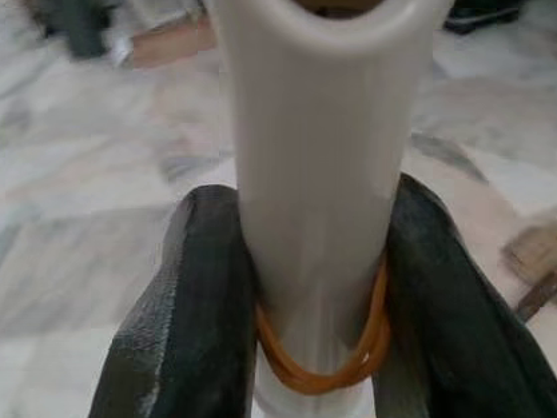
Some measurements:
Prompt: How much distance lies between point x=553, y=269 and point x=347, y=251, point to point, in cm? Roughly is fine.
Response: 103 cm

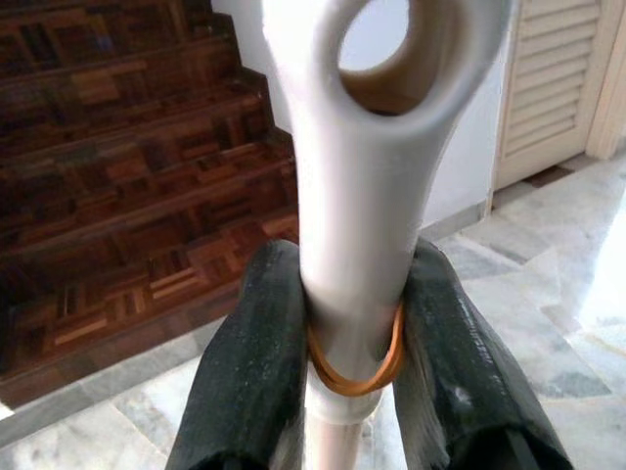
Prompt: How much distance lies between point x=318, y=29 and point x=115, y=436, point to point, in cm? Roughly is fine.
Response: 109 cm

